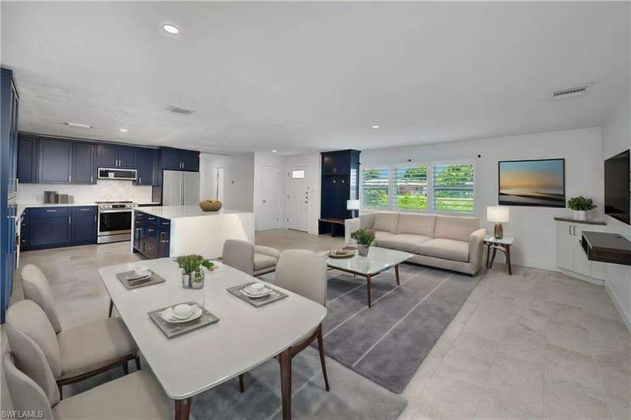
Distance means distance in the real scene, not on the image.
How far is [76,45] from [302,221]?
6958 millimetres

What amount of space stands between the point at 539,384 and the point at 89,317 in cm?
410

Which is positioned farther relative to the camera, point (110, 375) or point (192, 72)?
point (192, 72)

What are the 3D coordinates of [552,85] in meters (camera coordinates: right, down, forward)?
(2.38, -1.25, 2.80)

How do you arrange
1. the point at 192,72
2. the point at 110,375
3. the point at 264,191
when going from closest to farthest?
1. the point at 110,375
2. the point at 192,72
3. the point at 264,191

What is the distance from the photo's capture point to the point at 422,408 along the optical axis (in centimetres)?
179

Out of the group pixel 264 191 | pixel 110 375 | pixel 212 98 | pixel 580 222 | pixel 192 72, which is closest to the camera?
pixel 110 375

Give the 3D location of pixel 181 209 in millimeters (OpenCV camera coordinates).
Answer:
(-2618, -15, 5480)

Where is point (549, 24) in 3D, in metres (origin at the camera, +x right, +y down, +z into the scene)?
(1.53, -1.21, 1.83)

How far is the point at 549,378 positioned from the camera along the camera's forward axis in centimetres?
209

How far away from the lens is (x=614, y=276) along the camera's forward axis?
351cm

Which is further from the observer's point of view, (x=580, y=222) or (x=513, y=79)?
(x=580, y=222)

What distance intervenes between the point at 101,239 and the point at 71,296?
3.52 meters

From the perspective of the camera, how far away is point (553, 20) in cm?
179

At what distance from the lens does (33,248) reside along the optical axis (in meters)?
5.73

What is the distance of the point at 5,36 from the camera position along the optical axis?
6.73 ft

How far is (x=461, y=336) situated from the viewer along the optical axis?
105 inches

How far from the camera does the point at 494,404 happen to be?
183cm

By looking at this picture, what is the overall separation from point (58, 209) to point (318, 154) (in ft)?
20.4

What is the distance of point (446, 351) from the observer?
243cm

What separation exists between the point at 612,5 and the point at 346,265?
3.10m

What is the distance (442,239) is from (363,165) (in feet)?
10.2

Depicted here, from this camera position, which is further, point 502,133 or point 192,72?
point 502,133
